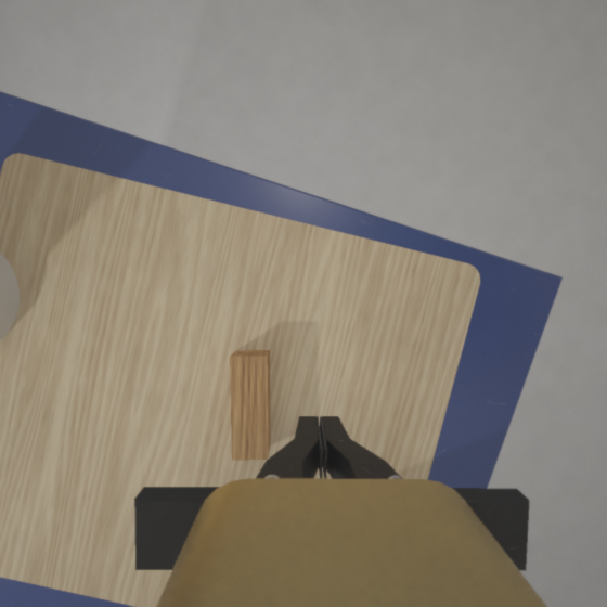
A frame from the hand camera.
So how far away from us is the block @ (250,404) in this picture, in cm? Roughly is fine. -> around 21 centimeters
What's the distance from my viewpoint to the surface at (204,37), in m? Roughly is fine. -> around 0.82 meters
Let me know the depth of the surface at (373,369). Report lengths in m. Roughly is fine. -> around 0.23 meters
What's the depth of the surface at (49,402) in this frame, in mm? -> around 229 millimeters
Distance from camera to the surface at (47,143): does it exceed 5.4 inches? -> yes
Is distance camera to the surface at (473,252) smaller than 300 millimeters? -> yes
